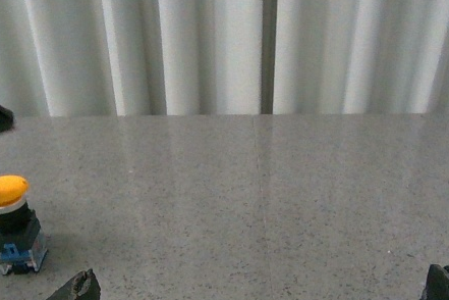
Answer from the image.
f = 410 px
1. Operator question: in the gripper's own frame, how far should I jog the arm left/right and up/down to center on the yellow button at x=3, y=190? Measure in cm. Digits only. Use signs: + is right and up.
(-17.3, -8.6)
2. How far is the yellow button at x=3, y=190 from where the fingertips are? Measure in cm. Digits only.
27.3
